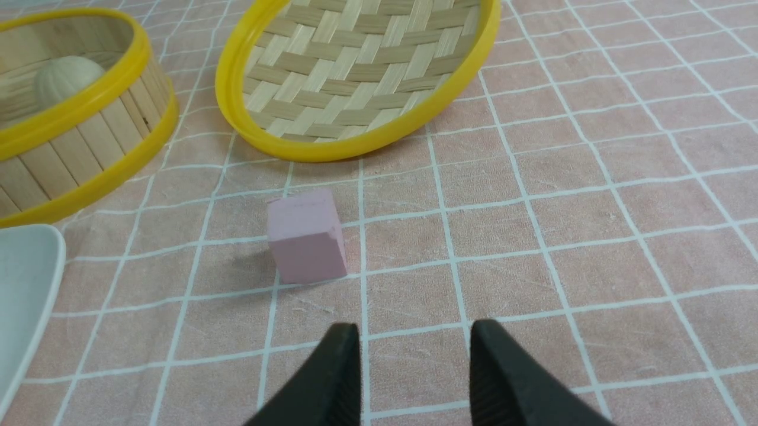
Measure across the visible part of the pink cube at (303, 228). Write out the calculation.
Real span ≈ 4.6 cm
Endpoints: (297, 196), (314, 281)
Apparent span = sqrt((314 - 297)^2 + (281 - 196)^2) = 87 px
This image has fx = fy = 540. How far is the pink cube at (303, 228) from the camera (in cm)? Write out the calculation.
Distance from the camera = focal length * real span / apparent span = 540 * 4.6 / 87 = 28.6 cm
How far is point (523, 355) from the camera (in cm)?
9.7
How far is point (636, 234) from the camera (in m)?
0.279
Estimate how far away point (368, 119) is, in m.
0.370
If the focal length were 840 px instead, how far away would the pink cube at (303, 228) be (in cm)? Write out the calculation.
Distance from the camera = focal length * real span / apparent span = 840 * 4.6 / 87 = 44.4 cm
